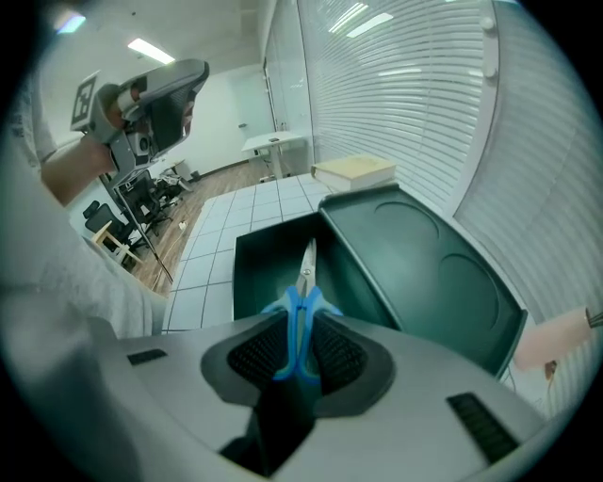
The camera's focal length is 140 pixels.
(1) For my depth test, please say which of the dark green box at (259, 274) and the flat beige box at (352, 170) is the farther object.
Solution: the flat beige box
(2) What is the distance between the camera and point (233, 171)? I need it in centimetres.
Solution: about 350.1 centimetres
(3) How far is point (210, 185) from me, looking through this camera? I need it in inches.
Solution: about 120.4 inches
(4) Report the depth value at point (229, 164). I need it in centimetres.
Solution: about 370.4 centimetres
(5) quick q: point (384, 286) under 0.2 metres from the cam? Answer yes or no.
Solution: yes
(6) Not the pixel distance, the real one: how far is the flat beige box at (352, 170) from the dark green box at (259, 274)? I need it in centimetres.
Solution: about 31.5 centimetres
